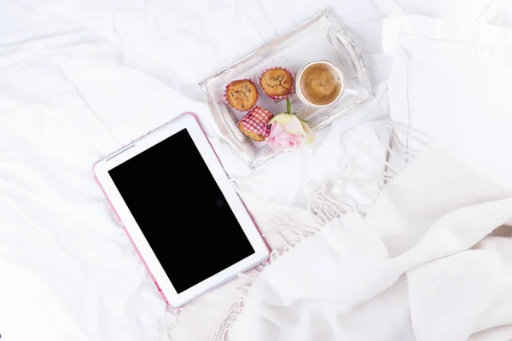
<question>The muffin at x=256, y=124 is how far from the pink tablet case at x=121, y=221 in mm? Reply in plain English.</question>
<answer>It's about 263 millimetres.</answer>
<question>In this picture, how far from the camera is the pink tablet case in mm? Reply in plain English.</question>
<answer>About 1064 millimetres.</answer>
<question>I want to know how far the pink rose is from the camera. In mm, please. Reply in plain English.</question>
<answer>Somewhere near 969 millimetres.</answer>
<question>Could you estimate how far the muffin at x=256, y=124 is from the camera in mm? Reply in plain English.</question>
<answer>Approximately 1001 millimetres.</answer>
